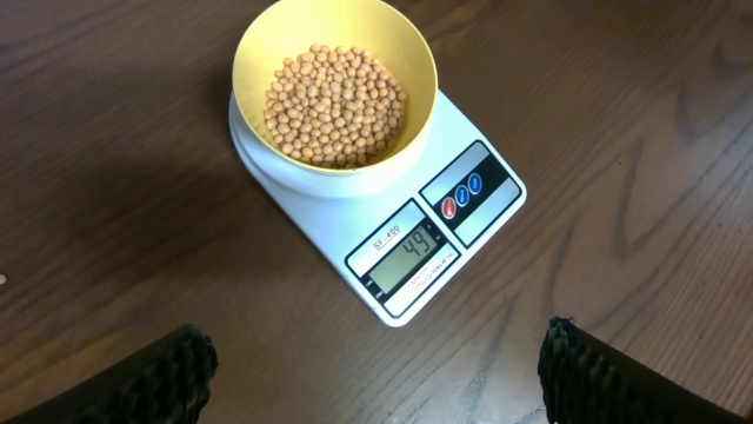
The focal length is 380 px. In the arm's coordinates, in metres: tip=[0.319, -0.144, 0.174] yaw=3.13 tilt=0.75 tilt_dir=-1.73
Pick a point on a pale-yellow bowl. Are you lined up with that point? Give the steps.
Pale-yellow bowl: pixel (333, 87)
Going straight down, the gripper lands at: (342, 333)
Gap right in the image: about -0.014 m
Gap up in the image: about 0.158 m
Image right, in the arm's axes = (cos(yaw), sin(yaw)) = (cos(3.13), sin(3.13)) = (-1.000, 0.012)
Image up, in the arm's axes = (-sin(yaw), cos(yaw)) = (-0.012, -1.000)
Move = gap right * image right + gap up * image up = -0.014 * (-1.000, 0.012) + 0.158 * (-0.012, -1.000) = (0.012, -0.158) m
New position = tip + move = (0.319, -0.144) + (0.012, -0.158) = (0.331, -0.302) m
Distance to move = sqrt(0.012^2 + (-0.158)^2) = 0.158 m
Lined up (within 0.02 m)? 0.158 >= 0.02, so no
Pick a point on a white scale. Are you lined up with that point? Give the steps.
White scale: pixel (472, 224)
Going straight down, the gripper lands at: (342, 333)
Gap right in the image: about 0.092 m
Gap up in the image: about 0.078 m
Image right, in the arm's axes = (cos(yaw), sin(yaw)) = (cos(3.13), sin(3.13)) = (-1.000, 0.012)
Image up, in the arm's axes = (-sin(yaw), cos(yaw)) = (-0.012, -1.000)
Move = gap right * image right + gap up * image up = 0.092 * (-1.000, 0.012) + 0.078 * (-0.012, -1.000) = (-0.093, -0.077) m
New position = tip + move = (0.319, -0.144) + (-0.093, -0.077) = (0.226, -0.221) m
Distance to move = sqrt((-0.093)^2 + (-0.077)^2) = 0.121 m
Lined up (within 0.02 m)? 0.121 >= 0.02, so no
